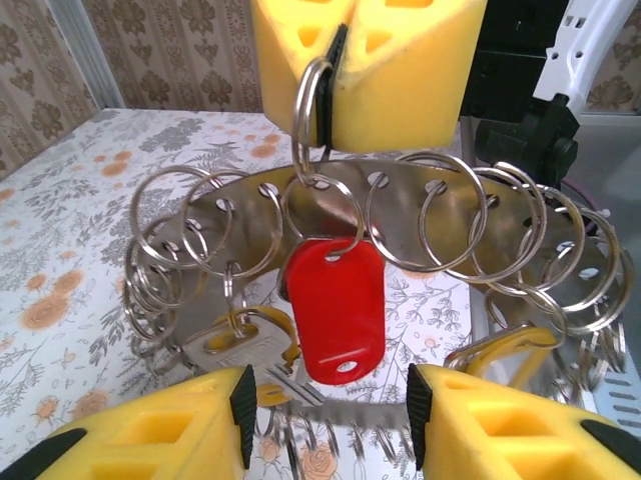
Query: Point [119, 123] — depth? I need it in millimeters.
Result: 744 millimeters
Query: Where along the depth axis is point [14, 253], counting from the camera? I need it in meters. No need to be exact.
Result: 0.48 meters
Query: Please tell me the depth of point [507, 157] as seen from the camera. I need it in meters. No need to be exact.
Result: 0.38 meters
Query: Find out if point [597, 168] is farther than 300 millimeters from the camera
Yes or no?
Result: yes
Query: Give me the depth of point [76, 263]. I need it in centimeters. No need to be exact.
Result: 46 centimeters
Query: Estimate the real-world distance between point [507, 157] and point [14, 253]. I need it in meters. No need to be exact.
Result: 0.58 meters
